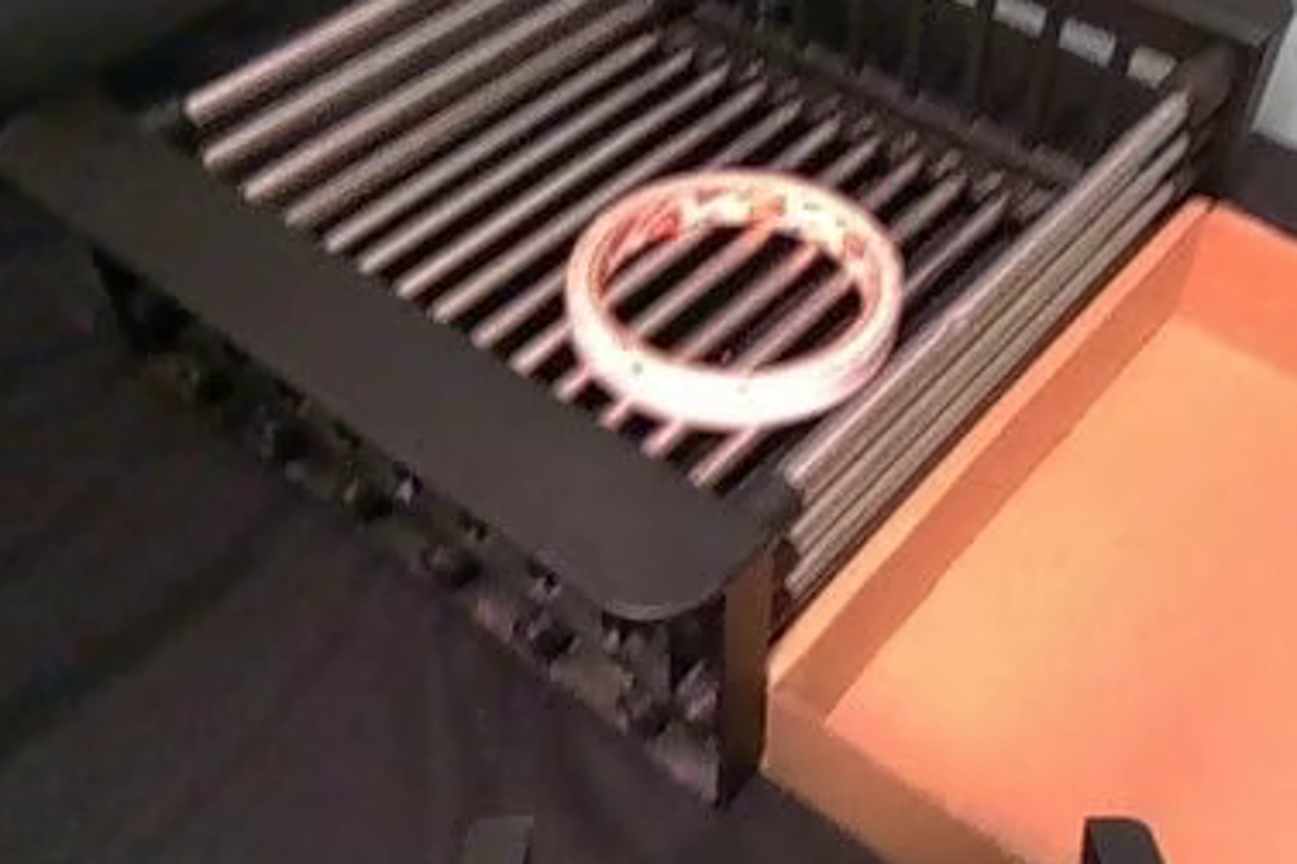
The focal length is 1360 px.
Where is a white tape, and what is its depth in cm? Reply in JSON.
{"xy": [703, 397], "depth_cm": 34.6}
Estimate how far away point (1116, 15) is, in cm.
37.1
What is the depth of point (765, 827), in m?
0.293
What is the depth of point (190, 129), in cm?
34.5
